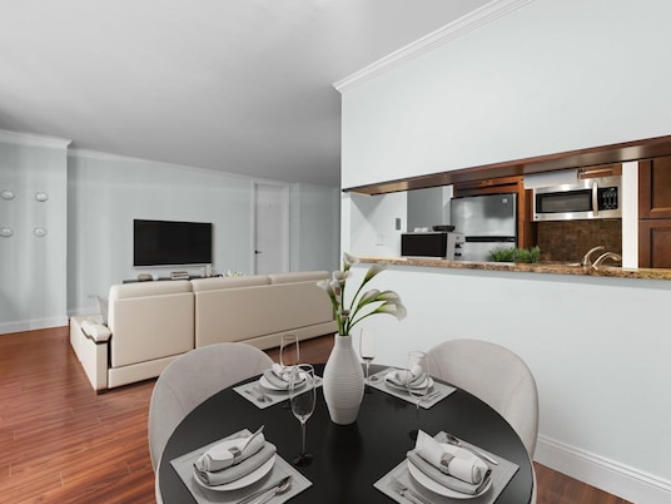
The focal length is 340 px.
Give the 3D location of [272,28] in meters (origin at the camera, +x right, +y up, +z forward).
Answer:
(-0.41, 1.45, 2.18)

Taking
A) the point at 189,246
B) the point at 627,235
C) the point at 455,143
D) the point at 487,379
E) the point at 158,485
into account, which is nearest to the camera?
the point at 158,485

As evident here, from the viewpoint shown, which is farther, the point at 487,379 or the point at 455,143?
the point at 455,143

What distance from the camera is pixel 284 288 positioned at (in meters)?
3.89

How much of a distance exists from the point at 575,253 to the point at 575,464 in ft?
7.26

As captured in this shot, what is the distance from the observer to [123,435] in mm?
2228

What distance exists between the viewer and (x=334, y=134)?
441 cm

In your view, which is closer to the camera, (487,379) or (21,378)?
(487,379)

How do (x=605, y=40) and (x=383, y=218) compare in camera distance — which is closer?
(x=605, y=40)

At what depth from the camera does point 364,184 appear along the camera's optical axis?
2817 millimetres

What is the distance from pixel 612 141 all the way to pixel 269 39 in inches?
83.4

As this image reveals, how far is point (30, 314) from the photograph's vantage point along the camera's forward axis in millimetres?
4634

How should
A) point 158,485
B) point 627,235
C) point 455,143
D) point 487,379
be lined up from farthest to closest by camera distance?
point 627,235
point 455,143
point 487,379
point 158,485

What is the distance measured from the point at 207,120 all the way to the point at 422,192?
8.68 feet

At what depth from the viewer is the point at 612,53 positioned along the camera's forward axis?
1597mm

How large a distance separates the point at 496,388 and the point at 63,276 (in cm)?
568

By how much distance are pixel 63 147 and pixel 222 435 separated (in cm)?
555

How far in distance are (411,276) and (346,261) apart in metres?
1.40

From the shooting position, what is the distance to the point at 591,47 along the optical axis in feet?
5.43

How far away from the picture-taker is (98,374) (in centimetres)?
276

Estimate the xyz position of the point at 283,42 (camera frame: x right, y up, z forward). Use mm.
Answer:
(-356, 1446, 2324)

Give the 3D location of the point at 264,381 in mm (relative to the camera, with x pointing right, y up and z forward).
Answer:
(-264, -486, 1281)

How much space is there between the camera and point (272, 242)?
25.5 feet
